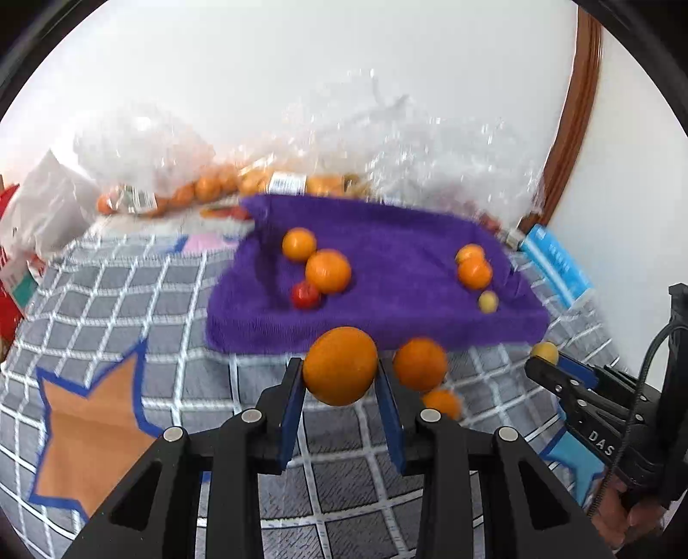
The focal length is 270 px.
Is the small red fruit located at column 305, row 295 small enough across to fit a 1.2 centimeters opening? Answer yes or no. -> No
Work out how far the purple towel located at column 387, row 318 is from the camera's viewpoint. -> The camera is 19.1 centimeters from the purple towel located at column 387, row 318.
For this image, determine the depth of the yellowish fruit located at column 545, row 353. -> It's 15.8 centimeters away.
